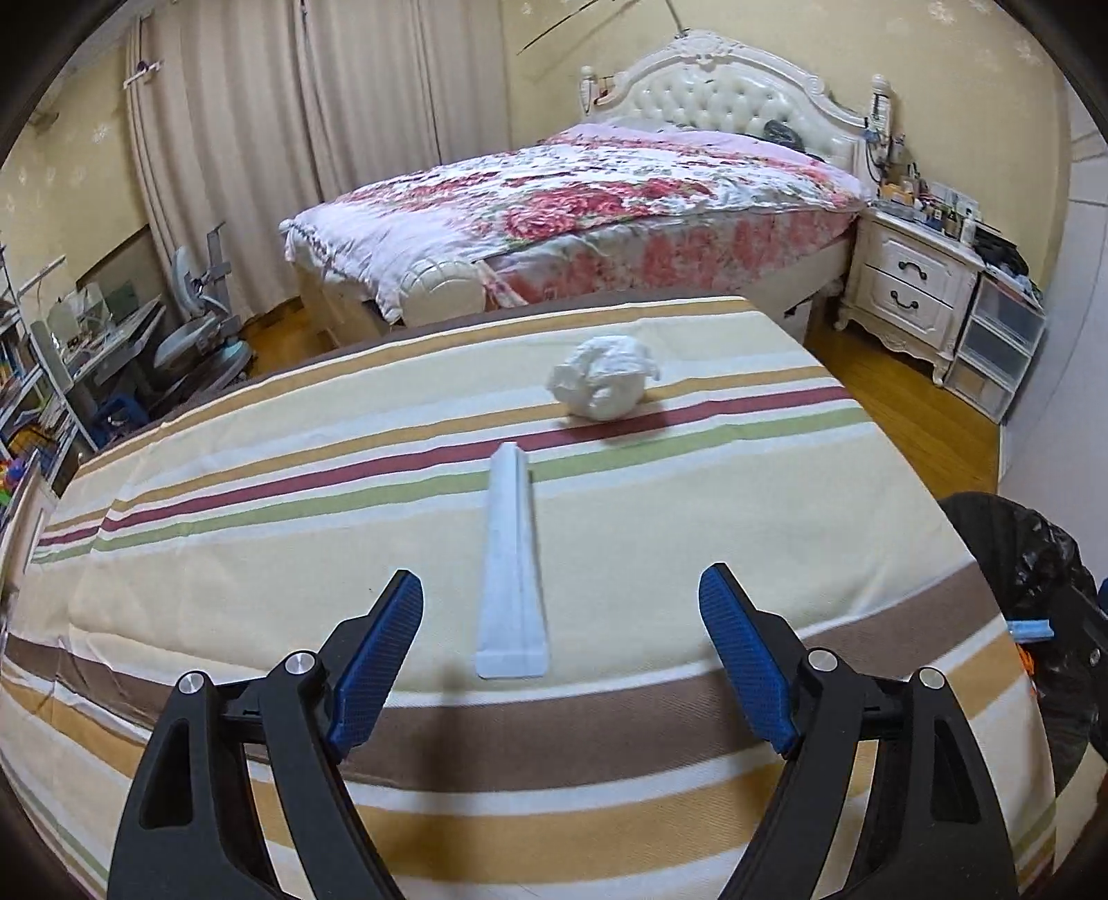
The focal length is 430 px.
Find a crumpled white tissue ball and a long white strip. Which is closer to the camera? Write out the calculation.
Crumpled white tissue ball: pixel (604, 376), depth ≈ 18.2 cm
Long white strip: pixel (512, 554), depth ≈ 14.8 cm
Comparison: 14.8 < 18.2
Answer: long white strip
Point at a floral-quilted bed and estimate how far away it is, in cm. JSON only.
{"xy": [624, 201], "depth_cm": 57.6}
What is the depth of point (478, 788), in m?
0.097
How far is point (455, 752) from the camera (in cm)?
10.6
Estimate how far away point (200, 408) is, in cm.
27.6
